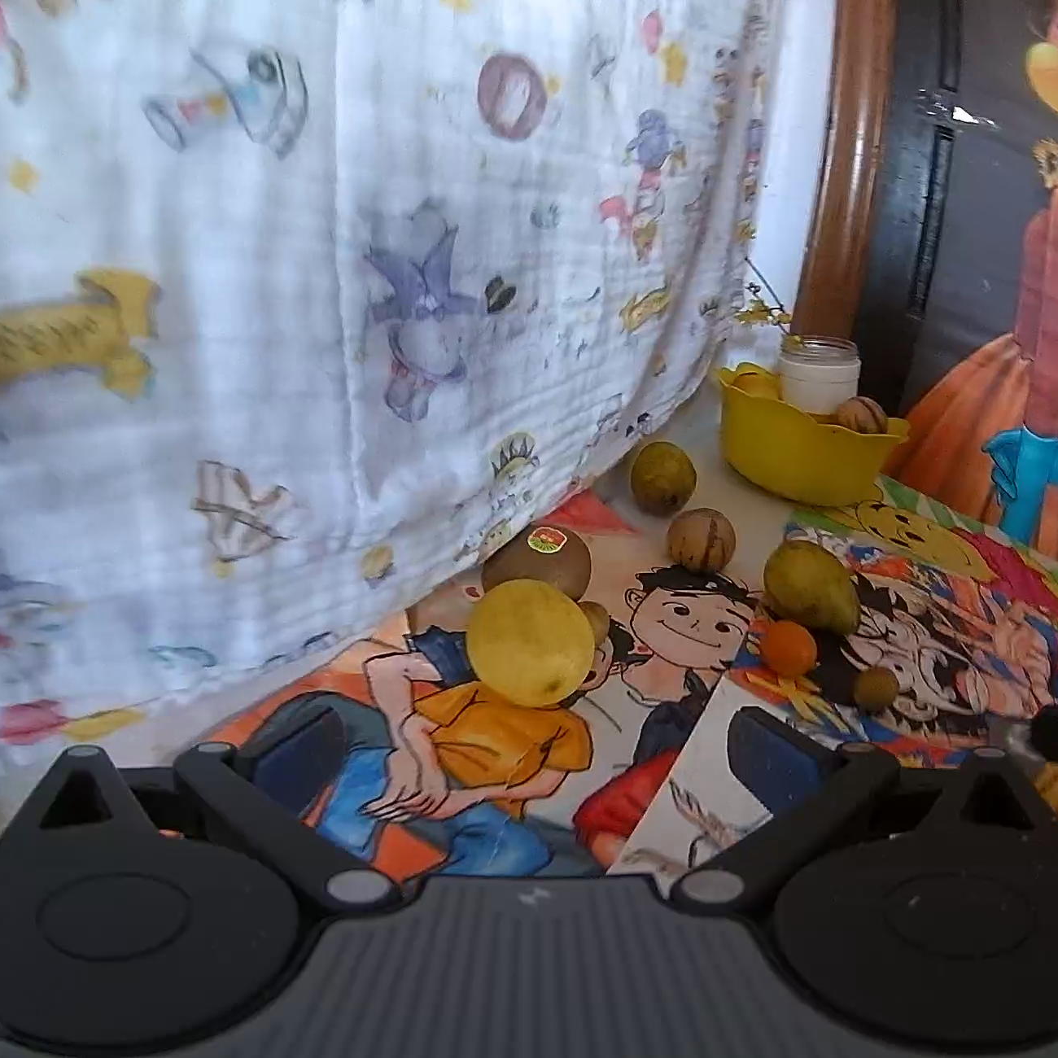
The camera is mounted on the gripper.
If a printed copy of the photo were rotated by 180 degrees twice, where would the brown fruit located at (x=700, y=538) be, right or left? right
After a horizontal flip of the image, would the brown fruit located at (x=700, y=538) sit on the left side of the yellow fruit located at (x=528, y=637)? yes
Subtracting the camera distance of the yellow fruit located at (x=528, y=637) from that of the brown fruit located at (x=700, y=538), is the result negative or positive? positive
